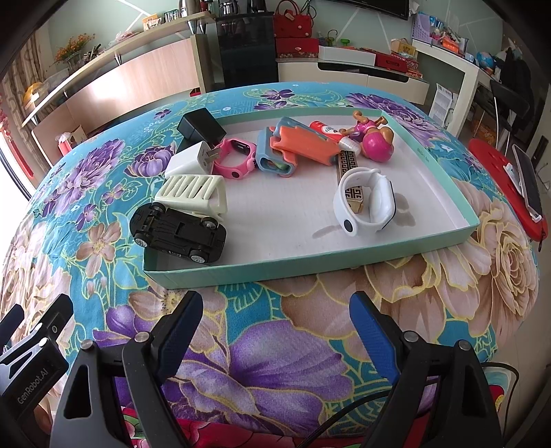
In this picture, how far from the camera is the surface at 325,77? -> ~1071 millimeters
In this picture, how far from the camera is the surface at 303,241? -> ~166 millimeters
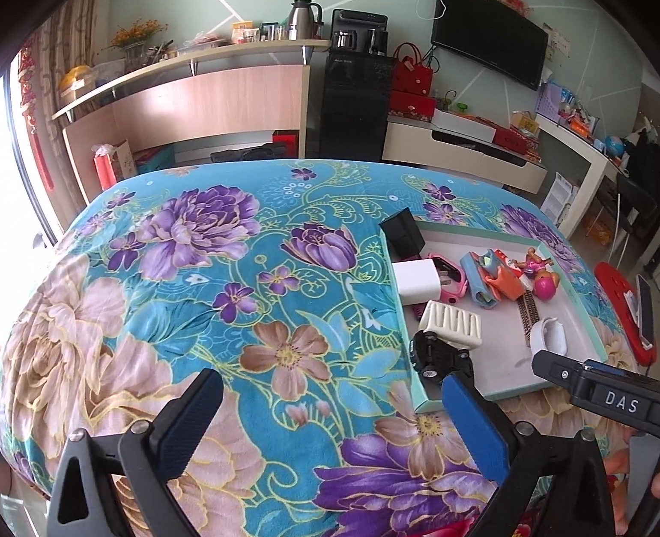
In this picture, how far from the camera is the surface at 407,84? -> ~1213 millimeters
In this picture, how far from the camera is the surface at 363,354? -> ~217 millimeters
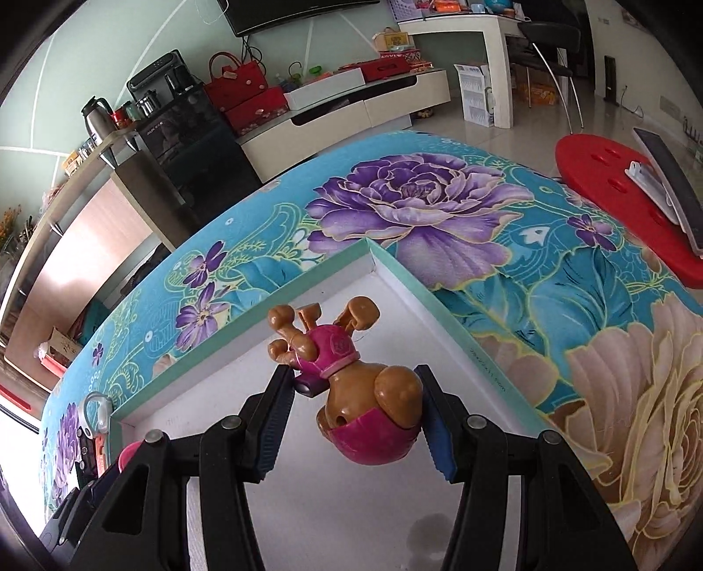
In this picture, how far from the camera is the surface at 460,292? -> ~165 millimeters
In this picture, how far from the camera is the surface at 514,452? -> ~62 millimeters
